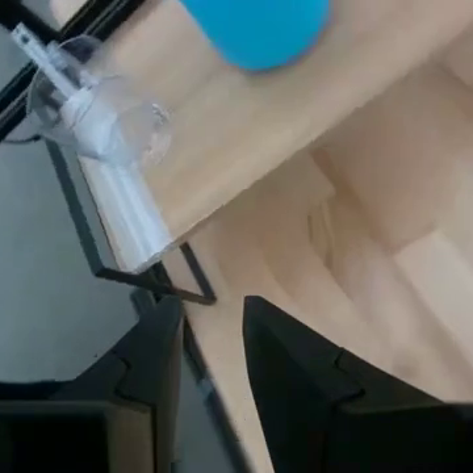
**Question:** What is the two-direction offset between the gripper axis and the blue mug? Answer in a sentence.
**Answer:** The planar move that aligns the end effector with the blue mug is 4.0 cm right and 8.3 cm up.

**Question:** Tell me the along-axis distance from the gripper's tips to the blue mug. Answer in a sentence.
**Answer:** Only counting the approach direction, the blue mug is forward of the fingertip plane by 18.8 cm.

